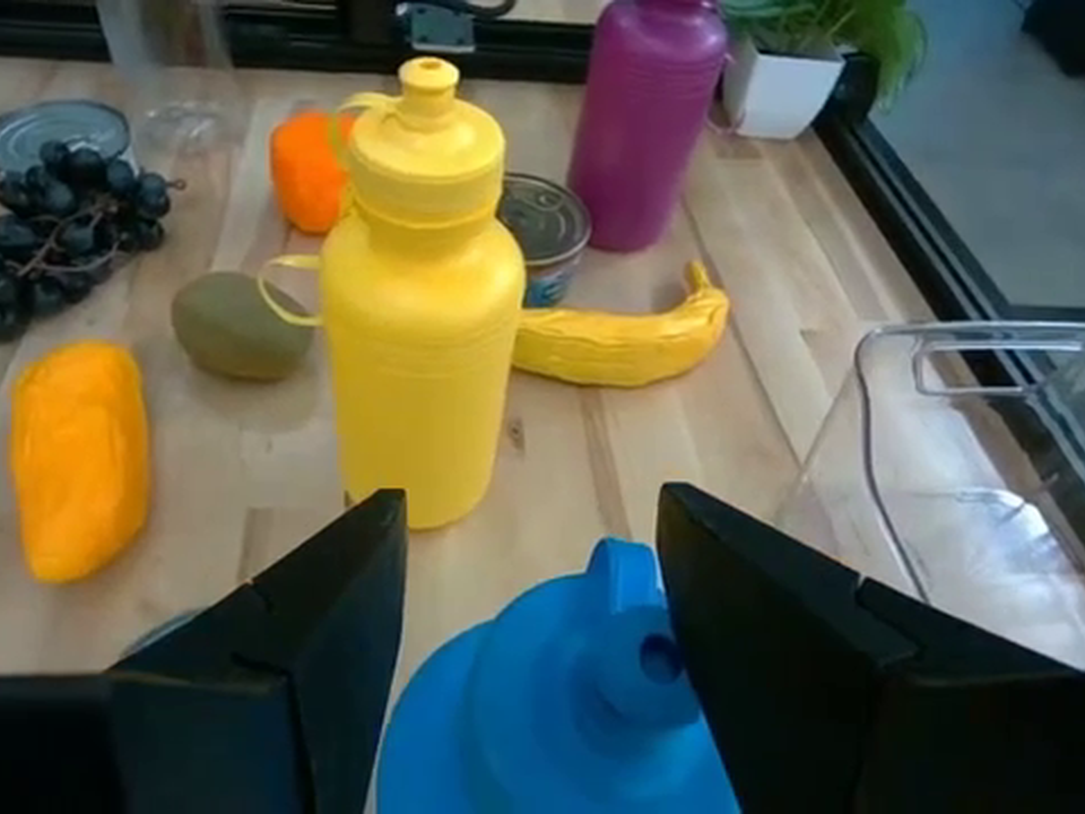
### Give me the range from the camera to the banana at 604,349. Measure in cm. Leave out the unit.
37.9

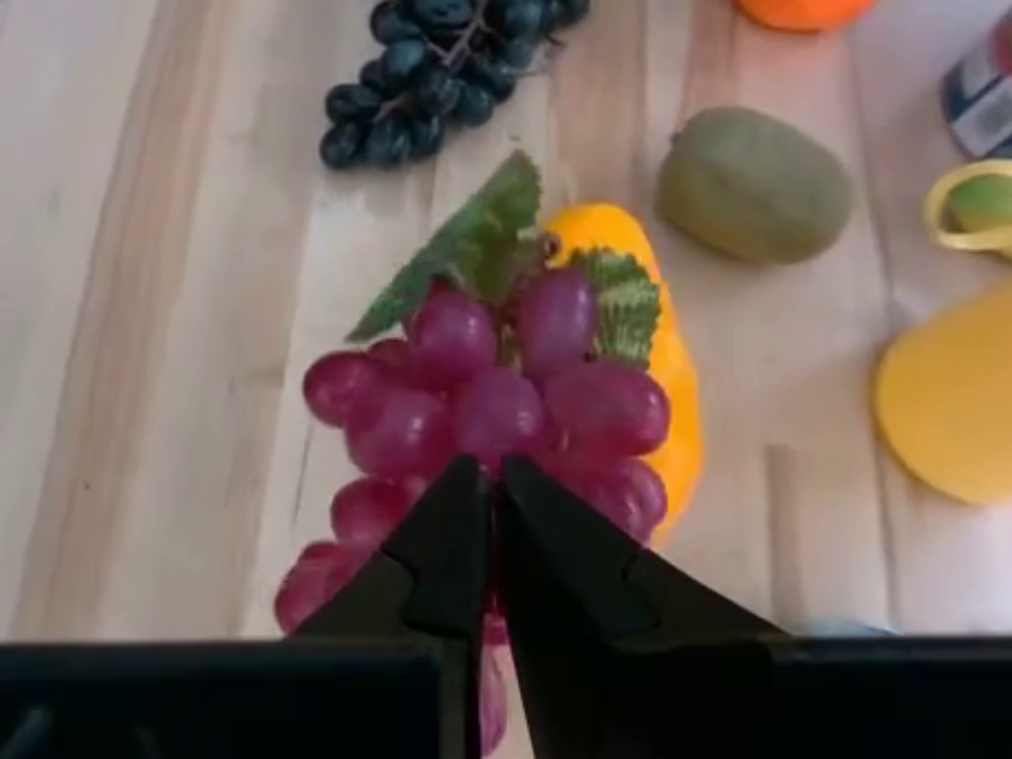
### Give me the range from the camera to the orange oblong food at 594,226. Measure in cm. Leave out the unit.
23.7

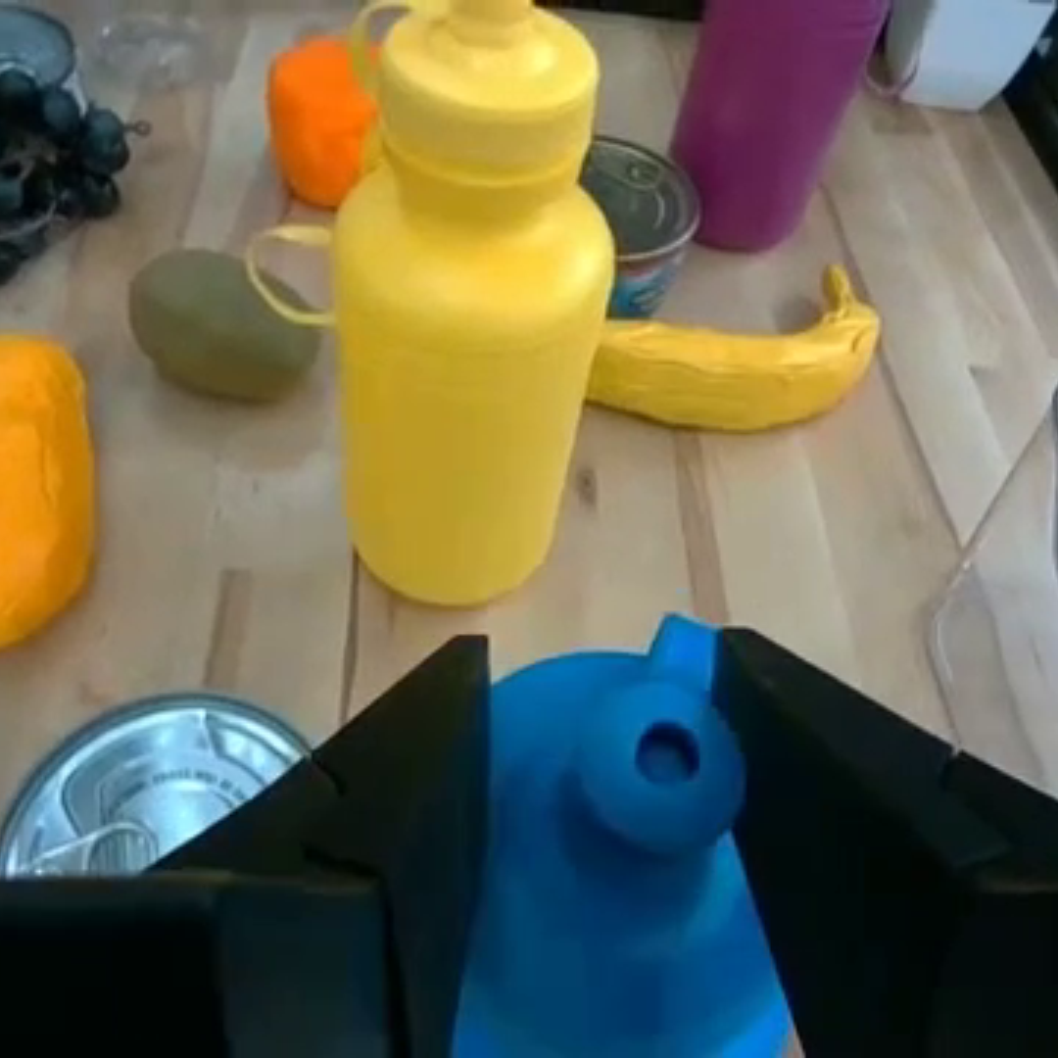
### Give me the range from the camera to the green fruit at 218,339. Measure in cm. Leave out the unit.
33.9

